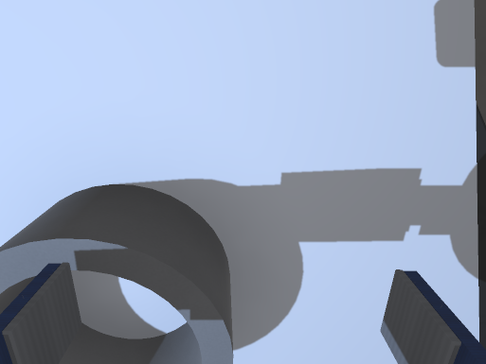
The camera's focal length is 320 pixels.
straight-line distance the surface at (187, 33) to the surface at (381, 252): 130 millimetres
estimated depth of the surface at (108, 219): 103 millimetres
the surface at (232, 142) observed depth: 132 millimetres
